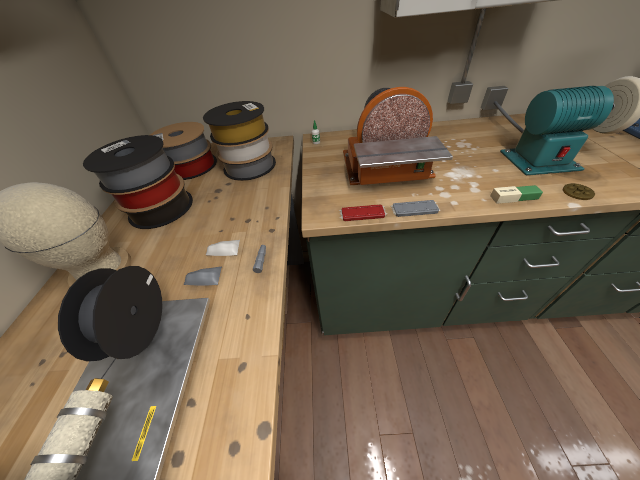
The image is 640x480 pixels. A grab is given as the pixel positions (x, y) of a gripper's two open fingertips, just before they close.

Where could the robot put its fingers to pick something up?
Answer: [[198, 291], [210, 265]]

